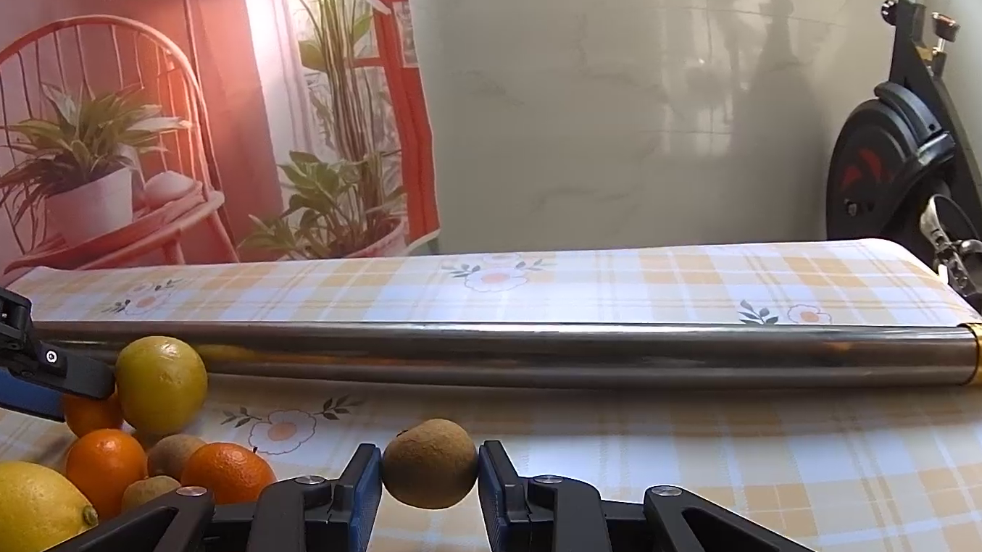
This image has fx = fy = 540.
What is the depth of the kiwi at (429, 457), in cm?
14.1
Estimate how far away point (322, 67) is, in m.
0.893
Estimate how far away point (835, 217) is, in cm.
92.3
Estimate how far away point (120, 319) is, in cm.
36.5
